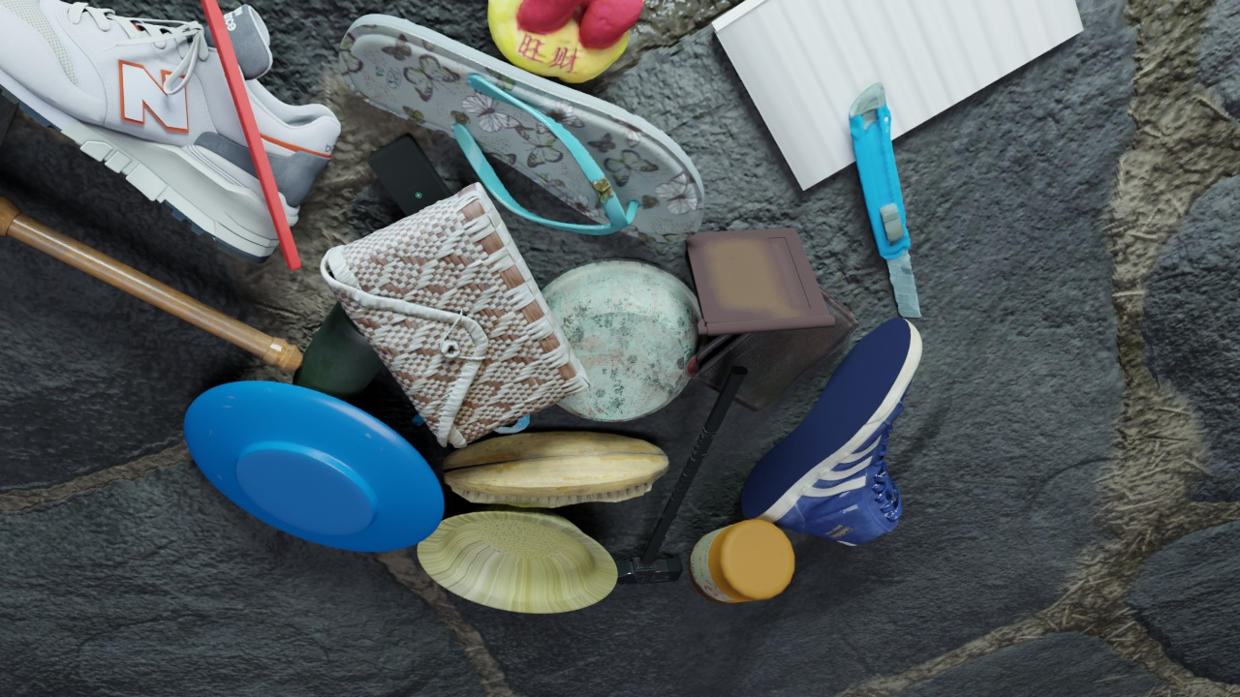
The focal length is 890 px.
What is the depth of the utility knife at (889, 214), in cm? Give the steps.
Edges: (867, 88), (902, 317)
Actual size across the line of sight ≈ 17.5 cm
Size in the image = √((902 - 867)² + (317 - 88)²) = 232 px
Distance from the camera = focal length · actual size / size in the image = 890 · 17.5 / 232 = 67.1 cm
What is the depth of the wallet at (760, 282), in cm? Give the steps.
Edges: (687, 240), (833, 324)
Actual size across the line of sight ≈ 12.1 cm
Size in the image = √((833 - 687)² + (324 - 240)²) = 168 px
Distance from the camera = focal length · actual size / size in the image = 890 · 12.1 / 168 = 64.1 cm
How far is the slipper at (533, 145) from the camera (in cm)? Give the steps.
Edges: (340, 60), (703, 209)
Actual size across the line of sight ≈ 25.8 cm
Size in the image = √((703 - 340)² + (209 - 60)²) = 392 px
Distance from the camera = focal length · actual size / size in the image = 890 · 25.8 / 392 = 58.6 cm
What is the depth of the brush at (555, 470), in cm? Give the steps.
Edges: (442, 469), (666, 469)
Actual size across the line of sight ≈ 19.5 cm
Size in the image = 666 - 442 = 224 px
Distance from the camera = focal length · actual size / size in the image = 890 · 19.5 / 224 = 77.5 cm
